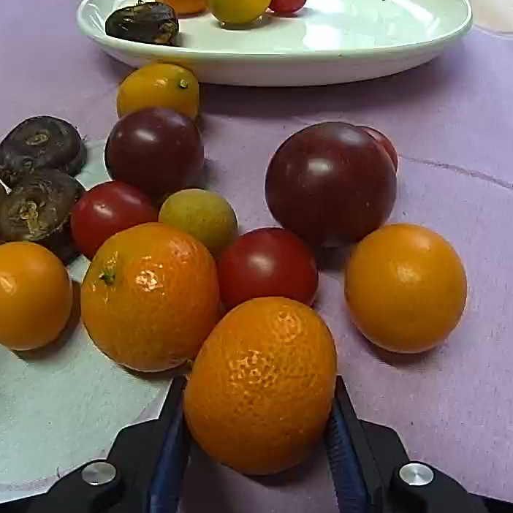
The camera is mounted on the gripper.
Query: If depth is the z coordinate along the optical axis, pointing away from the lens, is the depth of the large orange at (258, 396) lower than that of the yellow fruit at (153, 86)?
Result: Yes
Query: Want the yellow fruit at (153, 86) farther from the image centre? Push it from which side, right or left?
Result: Right
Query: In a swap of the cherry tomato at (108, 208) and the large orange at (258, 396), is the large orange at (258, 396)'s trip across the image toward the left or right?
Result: Left
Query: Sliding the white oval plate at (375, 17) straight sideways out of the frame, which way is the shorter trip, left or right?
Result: Right
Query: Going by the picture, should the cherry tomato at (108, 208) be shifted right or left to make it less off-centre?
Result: Right
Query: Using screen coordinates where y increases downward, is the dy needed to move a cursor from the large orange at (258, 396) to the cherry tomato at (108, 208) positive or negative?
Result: Negative
